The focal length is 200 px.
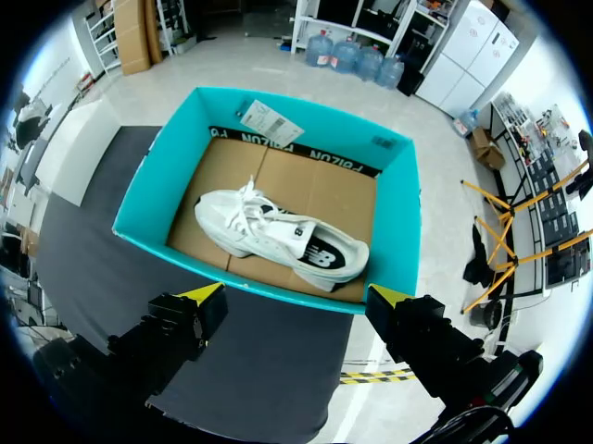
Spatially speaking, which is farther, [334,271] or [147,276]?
[147,276]

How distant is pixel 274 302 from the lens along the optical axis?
32.0 centimetres

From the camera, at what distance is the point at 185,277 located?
12.31 inches

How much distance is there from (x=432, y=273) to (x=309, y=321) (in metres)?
1.31

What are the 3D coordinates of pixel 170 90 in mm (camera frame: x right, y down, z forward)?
(-1419, -1422, 1479)

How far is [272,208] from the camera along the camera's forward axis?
28.0 cm

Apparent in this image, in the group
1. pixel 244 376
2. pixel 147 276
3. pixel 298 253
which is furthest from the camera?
pixel 147 276

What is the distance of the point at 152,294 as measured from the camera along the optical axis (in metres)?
0.29

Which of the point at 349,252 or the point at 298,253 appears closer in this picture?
the point at 298,253

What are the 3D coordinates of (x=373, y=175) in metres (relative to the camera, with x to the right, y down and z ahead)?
(0.167, -0.095, 0.404)

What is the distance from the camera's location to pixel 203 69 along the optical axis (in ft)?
5.35

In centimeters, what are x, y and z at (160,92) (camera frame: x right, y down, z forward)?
(-154.8, -141.6, 146.2)

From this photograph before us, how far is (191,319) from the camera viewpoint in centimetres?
6.4

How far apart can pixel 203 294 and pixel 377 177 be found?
16.16 inches

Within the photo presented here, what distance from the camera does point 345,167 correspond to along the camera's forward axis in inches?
16.25

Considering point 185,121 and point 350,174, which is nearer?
point 185,121

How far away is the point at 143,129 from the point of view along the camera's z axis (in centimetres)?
40.9

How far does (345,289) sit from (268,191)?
0.776 feet

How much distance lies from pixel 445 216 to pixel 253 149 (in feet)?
5.39

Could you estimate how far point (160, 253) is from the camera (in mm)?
180

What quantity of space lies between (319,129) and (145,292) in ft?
1.53

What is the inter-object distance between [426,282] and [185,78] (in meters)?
3.09

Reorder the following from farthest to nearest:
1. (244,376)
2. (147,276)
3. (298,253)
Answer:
(147,276) > (244,376) > (298,253)
